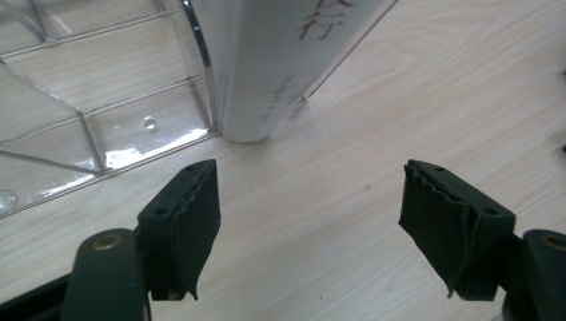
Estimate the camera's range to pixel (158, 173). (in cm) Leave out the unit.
20.3
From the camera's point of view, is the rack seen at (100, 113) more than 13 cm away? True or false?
true
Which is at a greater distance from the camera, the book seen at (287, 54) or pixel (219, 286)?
pixel (219, 286)
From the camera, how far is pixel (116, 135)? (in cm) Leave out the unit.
20.0
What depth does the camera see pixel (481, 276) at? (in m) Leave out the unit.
0.070
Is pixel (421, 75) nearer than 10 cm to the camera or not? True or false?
false
